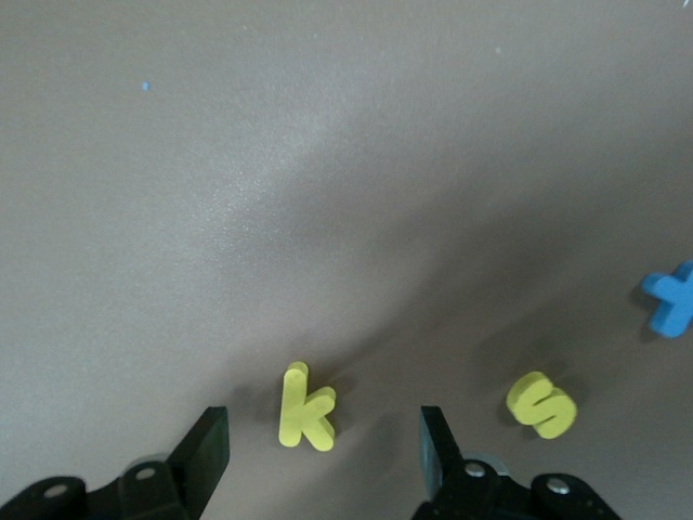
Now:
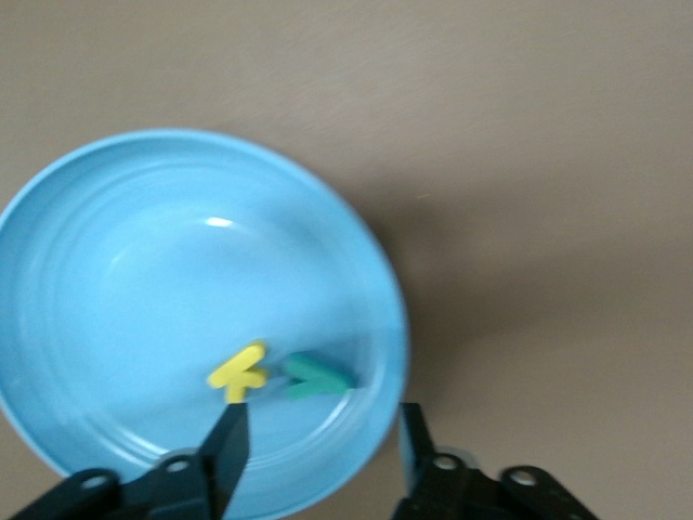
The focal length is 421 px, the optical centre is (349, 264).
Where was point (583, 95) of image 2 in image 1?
[136, 417]
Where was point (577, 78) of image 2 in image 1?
[122, 405]
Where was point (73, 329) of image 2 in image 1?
out of view
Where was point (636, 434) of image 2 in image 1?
out of view
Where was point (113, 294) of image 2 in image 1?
out of view
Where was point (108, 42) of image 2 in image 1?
out of view
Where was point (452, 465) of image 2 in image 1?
on the gripper
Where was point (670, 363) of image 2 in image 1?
out of view
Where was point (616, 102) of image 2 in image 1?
[171, 411]
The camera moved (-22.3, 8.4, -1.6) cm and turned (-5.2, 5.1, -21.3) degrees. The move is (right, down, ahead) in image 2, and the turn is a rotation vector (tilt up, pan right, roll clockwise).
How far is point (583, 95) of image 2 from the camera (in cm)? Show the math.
In image 1: (136, 417)
Lens distortion: small
With the camera's turn undone = (136, 417) rotated by (5.2, -5.1, 21.3) degrees = (56, 286)
Shift in x = 56 - 583 = -527 px
Pixels from centre = 56 - 349 = -293 px
Depth = (focal length * move right - pixels from centre * move ahead) / shift = (421 * (-22.3) - (-293) * (-1.6)) / (-527) = (-9388.3 - 468.8) / (-527) = -9857.1 / (-527) = 18.7 cm
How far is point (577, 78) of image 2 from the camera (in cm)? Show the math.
In image 1: (122, 405)
Lens distortion: small
With the camera's turn undone = (122, 405) rotated by (5.2, -5.1, 21.3) degrees = (45, 270)
Shift in x = 45 - 577 = -532 px
Pixels from centre = 45 - 349 = -304 px
Depth = (focal length * move right - pixels from centre * move ahead) / shift = (421 * (-22.3) - (-304) * (-1.6)) / (-532) = (-9388.3 - 486.4) / (-532) = -9874.7 / (-532) = 18.6 cm
